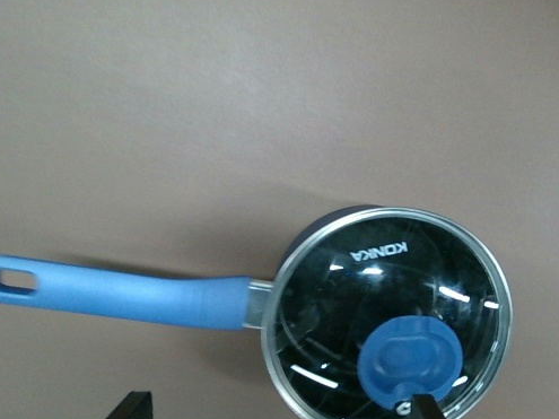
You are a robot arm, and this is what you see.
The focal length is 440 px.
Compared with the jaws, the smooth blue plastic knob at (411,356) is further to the right in the image.
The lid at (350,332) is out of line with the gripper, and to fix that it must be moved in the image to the left.
